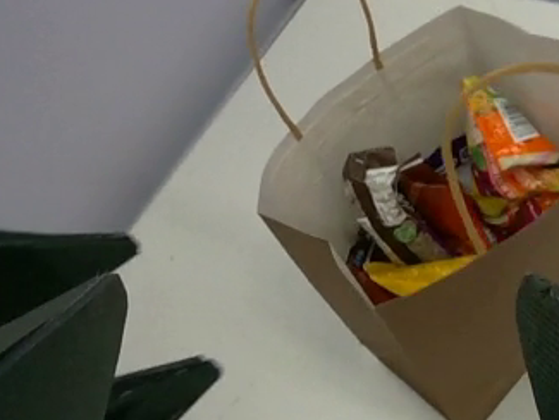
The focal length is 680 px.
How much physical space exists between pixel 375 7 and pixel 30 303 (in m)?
0.651

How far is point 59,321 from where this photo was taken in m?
0.117

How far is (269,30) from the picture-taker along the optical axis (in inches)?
37.79

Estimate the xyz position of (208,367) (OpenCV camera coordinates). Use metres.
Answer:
(-0.029, 0.066, 0.290)

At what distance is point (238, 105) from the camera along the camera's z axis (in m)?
0.879

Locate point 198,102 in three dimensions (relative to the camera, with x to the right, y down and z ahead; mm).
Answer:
(-107, -144, 910)

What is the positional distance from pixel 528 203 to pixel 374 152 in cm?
11.5

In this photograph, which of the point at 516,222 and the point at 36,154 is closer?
the point at 516,222

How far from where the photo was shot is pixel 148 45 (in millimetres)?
822

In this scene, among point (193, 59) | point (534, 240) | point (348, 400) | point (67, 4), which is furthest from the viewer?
point (193, 59)

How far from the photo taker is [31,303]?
0.343m

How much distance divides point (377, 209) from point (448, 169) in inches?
2.50

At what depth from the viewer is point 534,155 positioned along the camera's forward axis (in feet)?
1.465

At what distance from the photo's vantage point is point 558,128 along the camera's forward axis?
459 millimetres

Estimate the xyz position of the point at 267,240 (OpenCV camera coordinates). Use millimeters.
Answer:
(-13, 33, 755)

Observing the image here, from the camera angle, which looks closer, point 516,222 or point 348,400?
point 516,222

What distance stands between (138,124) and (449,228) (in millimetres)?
489

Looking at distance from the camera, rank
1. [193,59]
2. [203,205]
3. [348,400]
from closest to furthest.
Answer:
[348,400] < [203,205] < [193,59]

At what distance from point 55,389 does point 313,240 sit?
0.920 ft

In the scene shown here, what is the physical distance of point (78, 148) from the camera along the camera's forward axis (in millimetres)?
802

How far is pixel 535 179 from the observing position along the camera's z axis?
0.450m

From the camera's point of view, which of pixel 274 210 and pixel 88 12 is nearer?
pixel 274 210

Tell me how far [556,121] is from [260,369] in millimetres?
379
